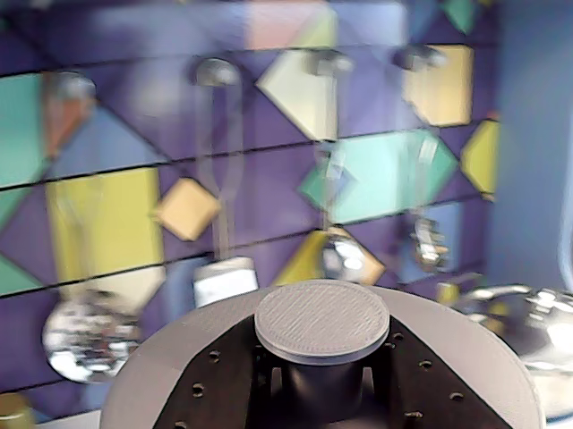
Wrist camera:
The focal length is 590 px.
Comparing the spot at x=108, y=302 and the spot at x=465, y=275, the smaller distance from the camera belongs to the spot at x=108, y=302.
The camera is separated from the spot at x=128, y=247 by 0.317 m.
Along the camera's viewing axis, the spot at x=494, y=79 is 0.403 m out.
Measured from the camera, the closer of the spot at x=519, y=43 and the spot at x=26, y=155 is the spot at x=26, y=155.
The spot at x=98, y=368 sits 0.301 m from the camera.
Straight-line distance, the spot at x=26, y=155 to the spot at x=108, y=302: 0.087 m.
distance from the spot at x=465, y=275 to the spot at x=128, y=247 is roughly 0.254 m
